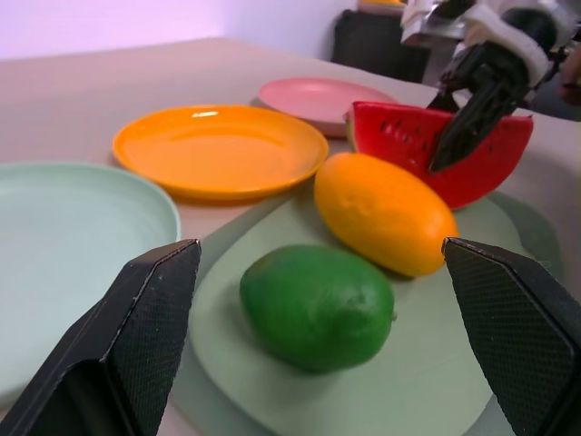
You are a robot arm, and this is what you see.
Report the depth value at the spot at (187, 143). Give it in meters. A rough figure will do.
0.36 m.

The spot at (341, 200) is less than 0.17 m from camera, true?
No.

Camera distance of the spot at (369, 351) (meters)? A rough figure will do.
0.15 m.

